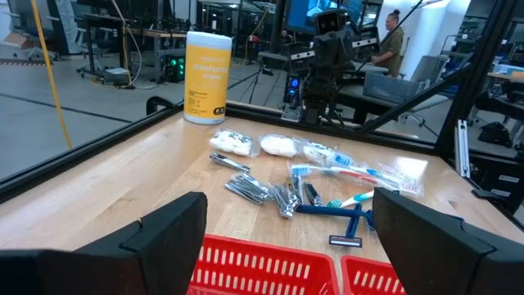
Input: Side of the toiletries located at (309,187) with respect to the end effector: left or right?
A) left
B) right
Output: B) right
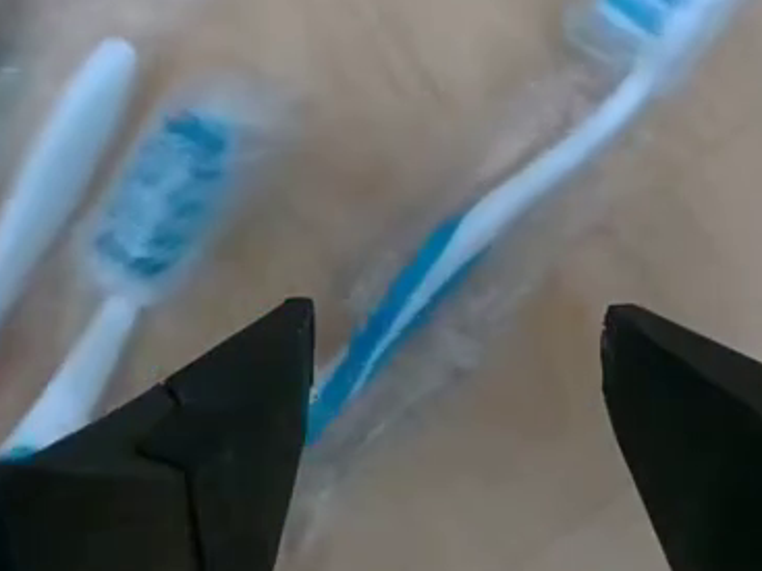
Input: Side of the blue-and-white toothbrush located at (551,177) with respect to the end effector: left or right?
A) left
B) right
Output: B) right
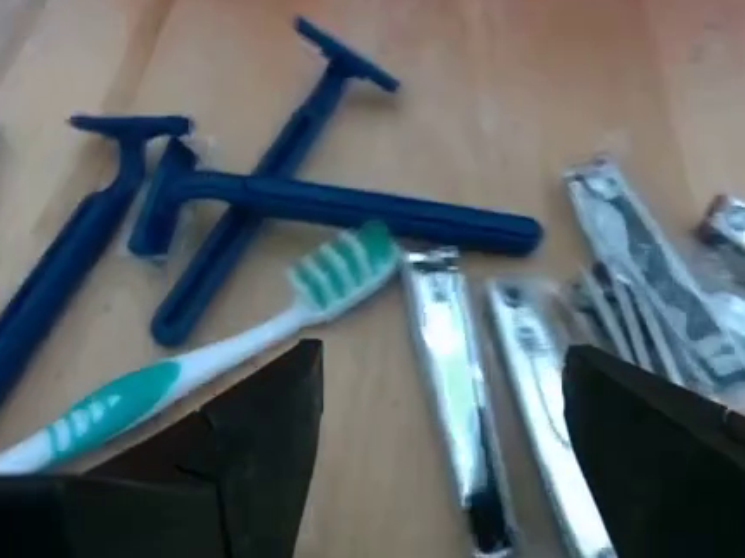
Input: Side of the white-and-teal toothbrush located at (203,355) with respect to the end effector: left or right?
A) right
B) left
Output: B) left
